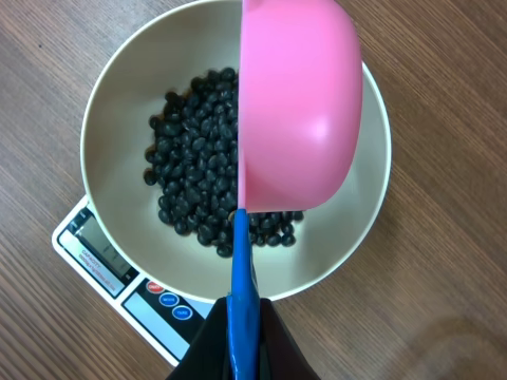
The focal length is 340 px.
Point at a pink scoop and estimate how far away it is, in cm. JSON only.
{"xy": [299, 45], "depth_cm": 10.7}
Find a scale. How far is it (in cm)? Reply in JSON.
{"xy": [166, 316], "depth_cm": 26.4}
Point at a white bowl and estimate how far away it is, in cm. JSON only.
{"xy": [187, 43], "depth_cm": 21.3}
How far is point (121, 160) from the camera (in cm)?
21.6
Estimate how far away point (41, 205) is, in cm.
28.8
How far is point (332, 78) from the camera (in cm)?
10.6
